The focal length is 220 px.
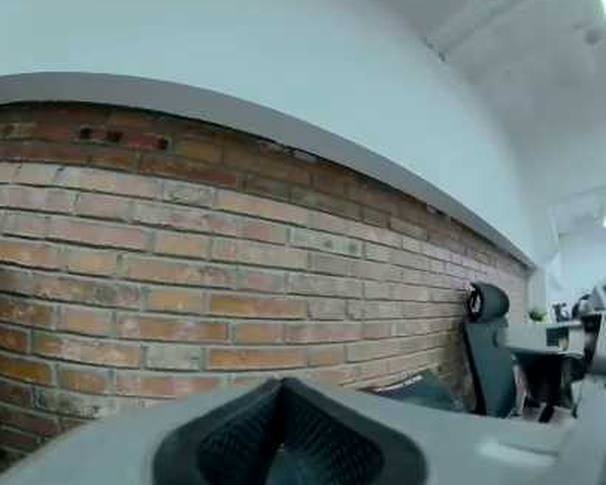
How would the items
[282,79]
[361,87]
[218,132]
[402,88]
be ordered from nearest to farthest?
[282,79] < [218,132] < [361,87] < [402,88]

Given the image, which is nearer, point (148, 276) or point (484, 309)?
point (148, 276)

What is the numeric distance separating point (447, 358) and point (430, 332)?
19.8cm

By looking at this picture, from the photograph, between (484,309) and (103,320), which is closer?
(103,320)

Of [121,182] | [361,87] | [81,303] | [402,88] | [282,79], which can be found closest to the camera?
[81,303]

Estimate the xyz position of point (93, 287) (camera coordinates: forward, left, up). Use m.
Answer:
(0.323, 0.401, -0.075)

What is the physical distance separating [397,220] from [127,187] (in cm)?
79.6

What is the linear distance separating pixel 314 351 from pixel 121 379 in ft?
1.43

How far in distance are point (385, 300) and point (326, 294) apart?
22.8cm

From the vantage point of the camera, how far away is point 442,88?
3.316 ft

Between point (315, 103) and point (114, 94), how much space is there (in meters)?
0.44

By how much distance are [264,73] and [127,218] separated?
16.90 inches

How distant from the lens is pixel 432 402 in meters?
0.21

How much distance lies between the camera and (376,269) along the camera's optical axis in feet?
2.21

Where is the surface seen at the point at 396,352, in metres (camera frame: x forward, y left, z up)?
(0.651, -0.308, -0.349)

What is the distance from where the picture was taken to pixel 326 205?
2.072 feet

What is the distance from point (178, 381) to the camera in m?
0.36

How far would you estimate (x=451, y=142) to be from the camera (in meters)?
0.86

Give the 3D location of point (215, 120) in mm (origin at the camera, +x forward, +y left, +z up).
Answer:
(467, 192, 284)

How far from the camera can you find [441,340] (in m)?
0.79

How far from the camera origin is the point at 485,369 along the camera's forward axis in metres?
0.69

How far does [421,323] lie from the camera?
73.9cm

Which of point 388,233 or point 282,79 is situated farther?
point 388,233
